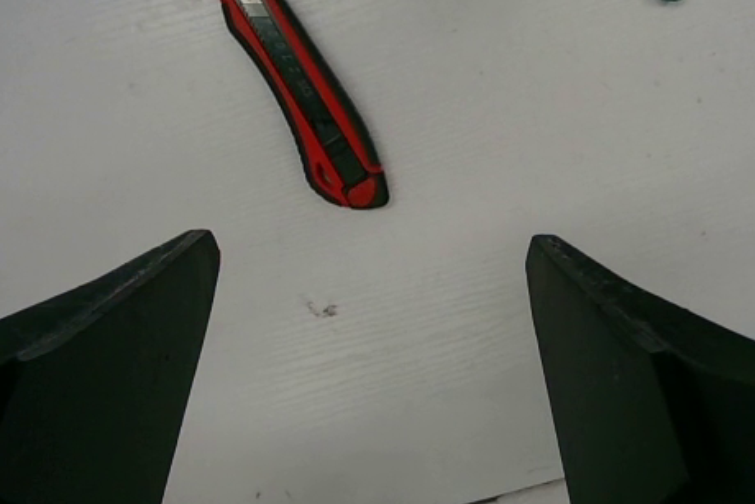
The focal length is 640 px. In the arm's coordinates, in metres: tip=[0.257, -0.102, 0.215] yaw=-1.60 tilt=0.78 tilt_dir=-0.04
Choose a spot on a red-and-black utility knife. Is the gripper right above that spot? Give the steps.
Red-and-black utility knife: pixel (340, 163)
Where the gripper would land: (380, 171)
Offset right in the picture ~ -0.021 m
Offset up in the picture ~ 0.004 m
Picture right, in the arm's axes = (cos(yaw), sin(yaw)) = (cos(-1.60), sin(-1.60)) = (-0.029, -1.000)
Picture up, in the arm's axes = (-sin(yaw), cos(yaw)) = (1.000, -0.029)
Move = offset right * picture right + offset up * picture up = -0.021 * (-0.029, -1.000) + 0.004 * (1.000, -0.029) = (0.005, 0.021) m
New position = tip + move = (0.257, -0.102) + (0.005, 0.021) = (0.262, -0.081) m
Length of the move = sqrt(0.005**2 + 0.021**2) = 0.022 m
Lined up (within 0.02 m)? 0.022 >= 0.02, so no
